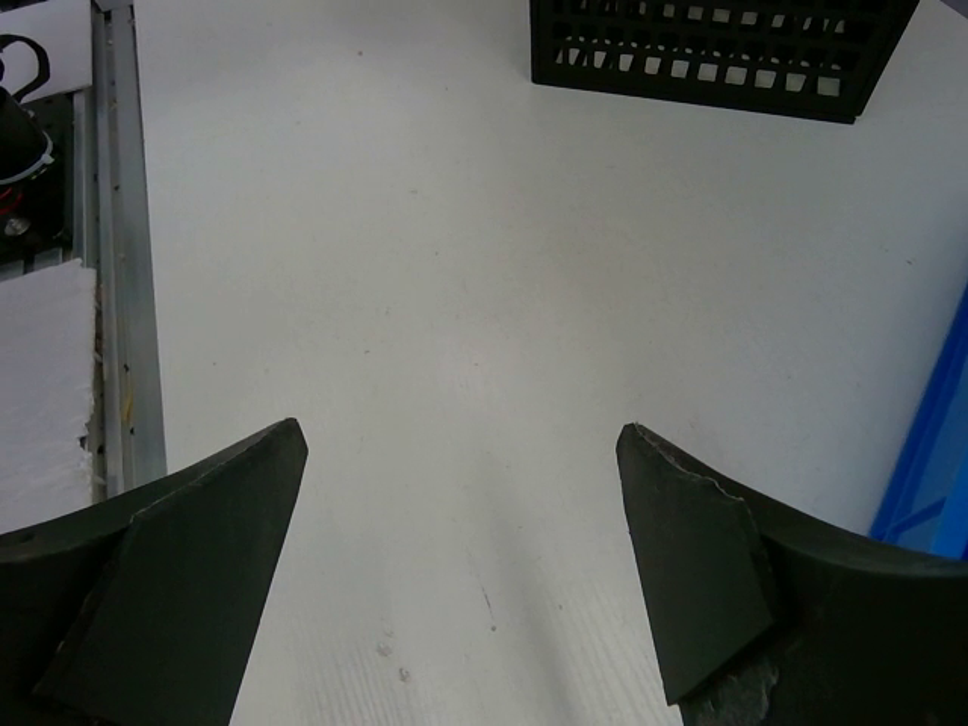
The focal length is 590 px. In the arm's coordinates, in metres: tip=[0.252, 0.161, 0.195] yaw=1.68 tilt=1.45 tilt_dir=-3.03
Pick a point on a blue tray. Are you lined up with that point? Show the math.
Blue tray: pixel (923, 515)
Spot straight below the gripper: (493, 593)
Offset right in the image ≈ 0.190 m
Offset up in the image ≈ 0.019 m
Image right, in the arm's axes = (cos(yaw), sin(yaw)) = (cos(1.68), sin(1.68)) = (-0.109, 0.994)
Image up, in the arm's axes = (-sin(yaw), cos(yaw)) = (-0.994, -0.109)
Move = offset right × image right + offset up × image up = 0.190 × (-0.109, 0.994) + 0.019 × (-0.994, -0.109) = (-0.040, 0.187) m
New position = tip + move = (0.252, 0.161) + (-0.040, 0.187) = (0.212, 0.348) m
Length of the move = √((-0.040)² + 0.187²) = 0.191 m
Lined up (within 0.02 m)? 0.191 ≥ 0.02, so no
